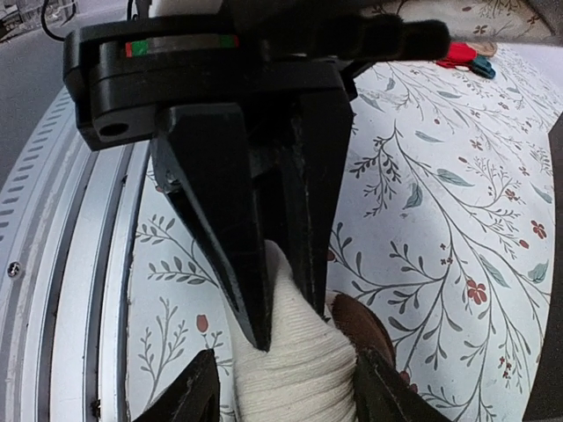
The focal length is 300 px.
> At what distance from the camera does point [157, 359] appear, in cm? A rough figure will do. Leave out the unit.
11
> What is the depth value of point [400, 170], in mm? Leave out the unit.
193
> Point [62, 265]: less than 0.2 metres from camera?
Yes.
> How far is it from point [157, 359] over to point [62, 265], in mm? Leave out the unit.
79
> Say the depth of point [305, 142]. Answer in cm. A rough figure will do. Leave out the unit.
8
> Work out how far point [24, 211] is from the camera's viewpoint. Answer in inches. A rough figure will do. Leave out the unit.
6
